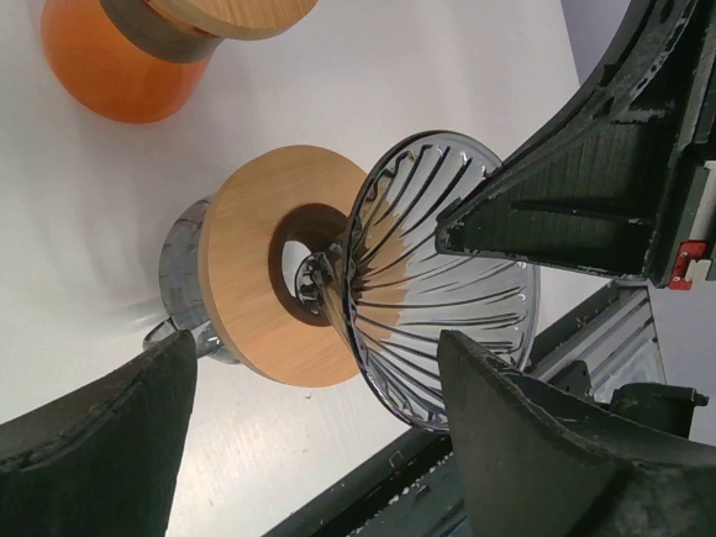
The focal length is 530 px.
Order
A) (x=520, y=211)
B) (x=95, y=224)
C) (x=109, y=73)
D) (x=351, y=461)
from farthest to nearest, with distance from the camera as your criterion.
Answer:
(x=351, y=461), (x=95, y=224), (x=109, y=73), (x=520, y=211)

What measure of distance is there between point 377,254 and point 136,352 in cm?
16.6

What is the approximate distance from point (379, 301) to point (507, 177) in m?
0.07

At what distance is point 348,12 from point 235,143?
16.8 centimetres

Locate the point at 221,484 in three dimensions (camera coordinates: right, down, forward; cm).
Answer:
(-8.8, 13.9, 33.1)

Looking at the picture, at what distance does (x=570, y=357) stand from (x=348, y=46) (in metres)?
0.42

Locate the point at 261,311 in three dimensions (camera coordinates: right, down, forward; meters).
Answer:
(-0.045, 0.020, 0.241)

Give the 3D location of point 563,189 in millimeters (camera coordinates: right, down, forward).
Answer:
(79, -30, 210)

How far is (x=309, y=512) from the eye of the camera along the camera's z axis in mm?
374

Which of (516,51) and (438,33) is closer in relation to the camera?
(438,33)

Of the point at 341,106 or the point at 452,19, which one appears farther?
the point at 452,19

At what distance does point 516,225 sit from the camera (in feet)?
0.72

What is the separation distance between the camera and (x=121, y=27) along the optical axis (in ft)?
0.78

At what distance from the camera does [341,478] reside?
0.40 metres

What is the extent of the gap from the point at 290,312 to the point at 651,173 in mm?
158

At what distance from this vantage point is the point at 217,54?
35.7 centimetres

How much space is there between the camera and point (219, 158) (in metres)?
0.35

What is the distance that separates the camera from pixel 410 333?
0.753 ft

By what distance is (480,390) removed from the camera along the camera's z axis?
11.1 centimetres

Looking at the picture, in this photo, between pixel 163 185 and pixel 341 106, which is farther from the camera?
pixel 341 106

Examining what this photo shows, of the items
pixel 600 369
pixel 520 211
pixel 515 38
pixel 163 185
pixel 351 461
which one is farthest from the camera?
pixel 600 369

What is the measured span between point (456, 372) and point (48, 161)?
0.26 metres

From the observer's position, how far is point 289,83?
0.40 meters
